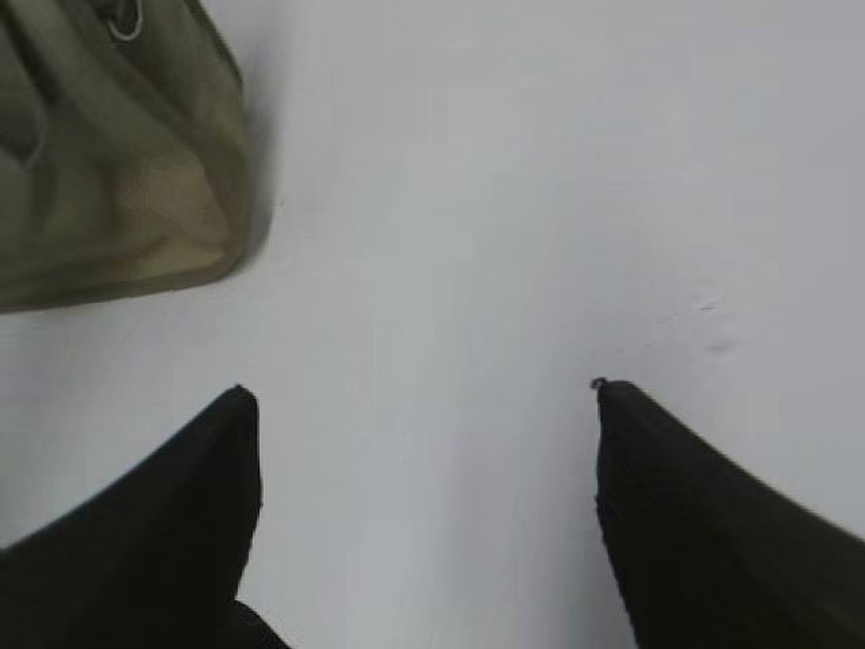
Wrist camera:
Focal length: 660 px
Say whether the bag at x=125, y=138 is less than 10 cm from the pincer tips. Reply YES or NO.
NO.
